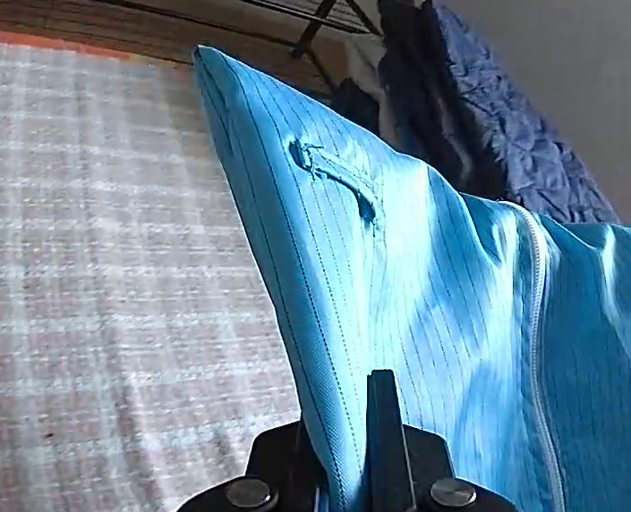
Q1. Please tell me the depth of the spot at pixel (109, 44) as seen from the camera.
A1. Depth: 1.064m.

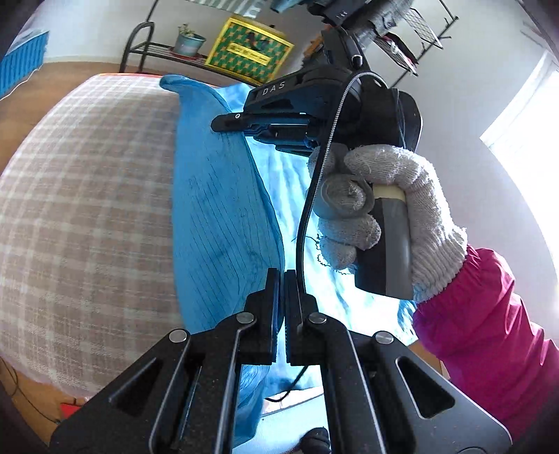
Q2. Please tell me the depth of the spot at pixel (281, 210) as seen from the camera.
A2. Depth: 0.324m.

